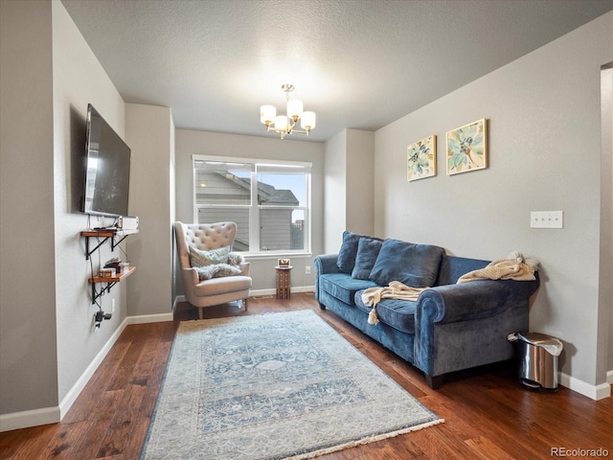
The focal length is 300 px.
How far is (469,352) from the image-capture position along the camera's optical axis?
212 centimetres

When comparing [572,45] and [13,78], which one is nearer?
[13,78]

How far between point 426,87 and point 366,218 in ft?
6.35

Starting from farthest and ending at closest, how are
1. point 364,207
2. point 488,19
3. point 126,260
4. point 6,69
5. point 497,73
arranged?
point 364,207 → point 126,260 → point 497,73 → point 488,19 → point 6,69

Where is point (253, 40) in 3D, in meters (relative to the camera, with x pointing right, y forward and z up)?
(-0.39, 2.19, 1.40)

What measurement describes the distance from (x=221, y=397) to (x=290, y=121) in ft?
10.6

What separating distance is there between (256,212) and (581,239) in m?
3.87

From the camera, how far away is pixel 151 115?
3430mm

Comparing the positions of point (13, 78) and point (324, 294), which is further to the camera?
point (324, 294)

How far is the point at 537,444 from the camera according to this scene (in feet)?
5.06

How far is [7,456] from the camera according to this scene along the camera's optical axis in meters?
1.47

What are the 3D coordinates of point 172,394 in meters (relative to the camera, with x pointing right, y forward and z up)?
(-0.90, 1.99, -1.11)

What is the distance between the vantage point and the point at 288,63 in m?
2.50

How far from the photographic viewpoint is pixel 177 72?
265cm

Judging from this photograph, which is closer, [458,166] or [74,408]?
[74,408]

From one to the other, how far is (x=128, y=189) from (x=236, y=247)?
6.42ft

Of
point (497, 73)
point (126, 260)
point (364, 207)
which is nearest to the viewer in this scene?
point (497, 73)

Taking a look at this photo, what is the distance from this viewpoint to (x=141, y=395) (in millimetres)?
1994

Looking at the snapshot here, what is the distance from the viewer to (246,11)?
1874 mm

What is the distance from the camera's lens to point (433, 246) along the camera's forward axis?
120 inches

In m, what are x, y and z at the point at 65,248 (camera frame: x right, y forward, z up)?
(-1.53, 1.87, -0.12)

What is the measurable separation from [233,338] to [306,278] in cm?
219

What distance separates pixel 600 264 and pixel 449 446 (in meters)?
1.50
